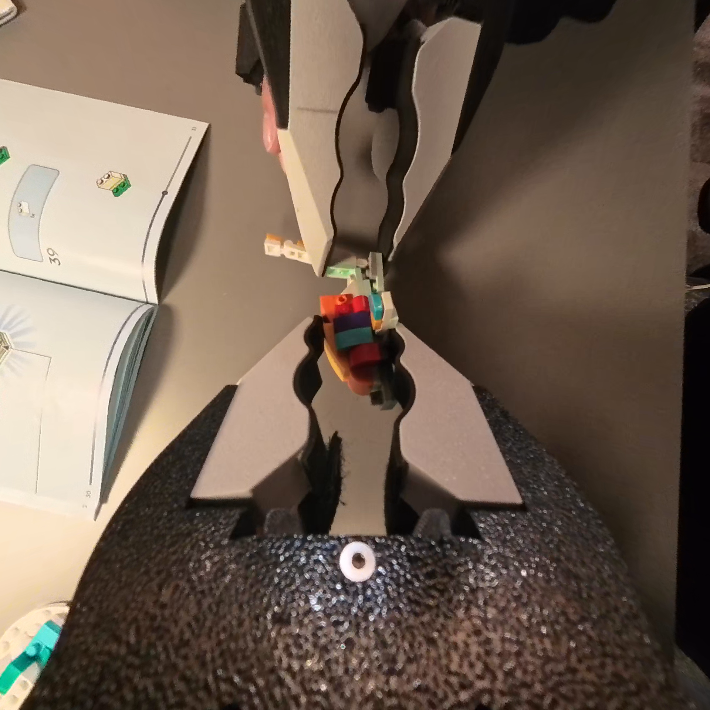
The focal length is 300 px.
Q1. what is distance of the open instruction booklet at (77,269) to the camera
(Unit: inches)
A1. Roughly 6.9in.

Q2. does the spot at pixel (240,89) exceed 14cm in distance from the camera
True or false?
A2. True.

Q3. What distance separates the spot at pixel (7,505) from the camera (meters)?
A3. Roughly 0.169m.

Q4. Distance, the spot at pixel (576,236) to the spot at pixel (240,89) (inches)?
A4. Roughly 9.3in.

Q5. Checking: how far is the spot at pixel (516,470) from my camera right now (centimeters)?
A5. Roughly 6.9cm.

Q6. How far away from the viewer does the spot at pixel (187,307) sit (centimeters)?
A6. Roughly 18.1cm.

